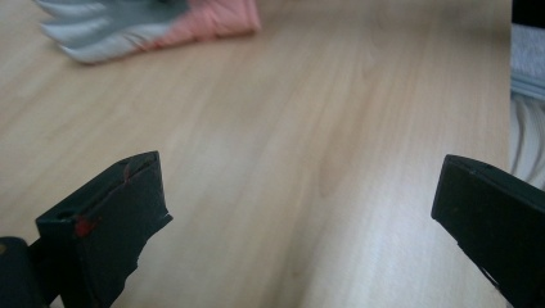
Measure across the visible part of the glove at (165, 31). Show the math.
True size ~ 20.0 cm
Opposite edges: (44, 31), (255, 31)
Apparent size = 255 - 44 = 211 px
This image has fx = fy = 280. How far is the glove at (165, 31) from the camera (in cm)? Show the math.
Distance from the camera = focal length * true size / apparent size = 280 * 20.0 / 211 = 26.5 cm
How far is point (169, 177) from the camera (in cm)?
21.2
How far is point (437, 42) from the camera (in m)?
0.285
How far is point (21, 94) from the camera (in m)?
0.253
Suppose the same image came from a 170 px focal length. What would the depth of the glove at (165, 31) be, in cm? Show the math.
Distance from the camera = focal length * true size / apparent size = 170 * 20.0 / 211 = 16.1 cm
